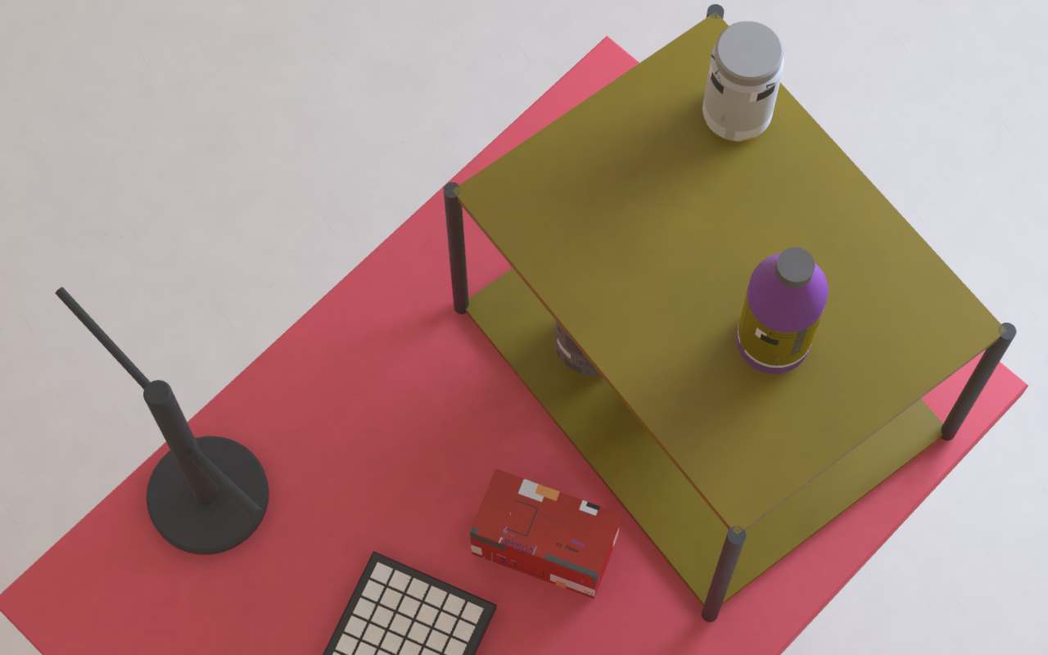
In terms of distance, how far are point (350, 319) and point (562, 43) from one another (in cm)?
129.9

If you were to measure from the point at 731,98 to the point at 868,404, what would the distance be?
287mm

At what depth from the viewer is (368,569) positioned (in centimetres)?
193.5

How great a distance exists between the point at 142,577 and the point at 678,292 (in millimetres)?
599

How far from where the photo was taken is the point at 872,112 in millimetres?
3195

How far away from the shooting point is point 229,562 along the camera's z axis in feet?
6.405

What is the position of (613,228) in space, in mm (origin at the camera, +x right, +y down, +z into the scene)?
(79, -88, 1784)

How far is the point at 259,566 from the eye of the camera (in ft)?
6.399

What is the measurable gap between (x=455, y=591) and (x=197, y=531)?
0.256m

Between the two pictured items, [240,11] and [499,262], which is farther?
[240,11]

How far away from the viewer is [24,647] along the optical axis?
113.32 inches

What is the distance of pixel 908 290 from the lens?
176.1 centimetres

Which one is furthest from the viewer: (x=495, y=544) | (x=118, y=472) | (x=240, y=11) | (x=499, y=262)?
(x=240, y=11)

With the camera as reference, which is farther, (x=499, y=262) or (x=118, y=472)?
(x=118, y=472)

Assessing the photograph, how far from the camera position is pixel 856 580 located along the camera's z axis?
2912 mm

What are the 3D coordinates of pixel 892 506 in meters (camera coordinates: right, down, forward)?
(0.358, 0.174, 1.971)

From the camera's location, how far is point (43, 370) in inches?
119.51
